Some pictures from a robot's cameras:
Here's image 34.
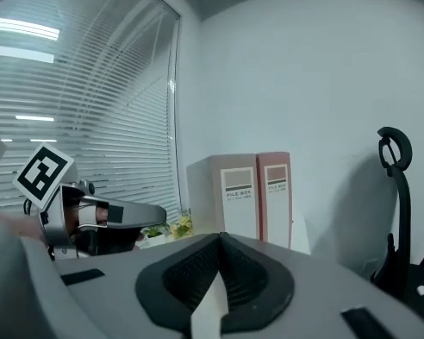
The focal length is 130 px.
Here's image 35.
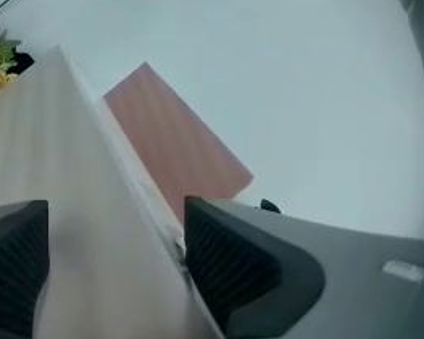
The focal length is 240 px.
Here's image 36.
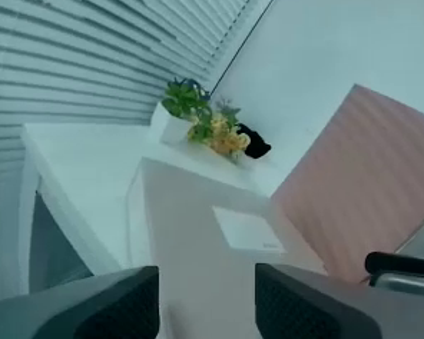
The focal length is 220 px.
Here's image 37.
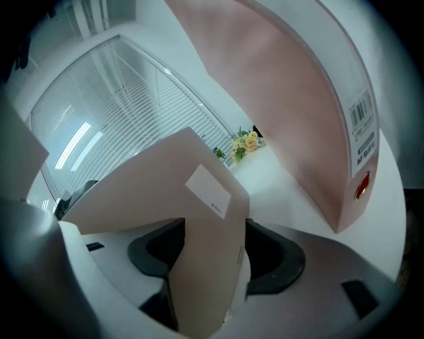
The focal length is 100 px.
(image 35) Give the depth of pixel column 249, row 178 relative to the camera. approx. 0.316 metres
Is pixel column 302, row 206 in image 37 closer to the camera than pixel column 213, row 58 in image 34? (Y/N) Y
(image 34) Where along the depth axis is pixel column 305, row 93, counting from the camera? approx. 0.581 metres
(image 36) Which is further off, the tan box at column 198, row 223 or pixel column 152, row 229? the tan box at column 198, row 223
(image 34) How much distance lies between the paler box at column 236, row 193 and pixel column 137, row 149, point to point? approx. 0.556 metres
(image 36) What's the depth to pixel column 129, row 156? approx. 0.337 metres
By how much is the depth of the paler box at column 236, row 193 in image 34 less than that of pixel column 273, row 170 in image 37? 0.133 metres
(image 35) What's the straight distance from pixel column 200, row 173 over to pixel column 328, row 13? approx. 1.150 metres
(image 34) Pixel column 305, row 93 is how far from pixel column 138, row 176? approx. 0.979 metres
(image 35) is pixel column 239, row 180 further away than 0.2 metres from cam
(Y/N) Y
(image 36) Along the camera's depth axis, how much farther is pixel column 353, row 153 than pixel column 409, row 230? approx. 0.100 metres
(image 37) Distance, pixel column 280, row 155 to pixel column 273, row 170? approx. 0.091 metres
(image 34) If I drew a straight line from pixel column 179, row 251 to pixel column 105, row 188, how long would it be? approx. 0.510 metres
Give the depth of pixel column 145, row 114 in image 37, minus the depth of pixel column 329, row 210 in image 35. -1.003 metres
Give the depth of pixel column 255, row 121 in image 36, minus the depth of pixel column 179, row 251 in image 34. 0.824 metres
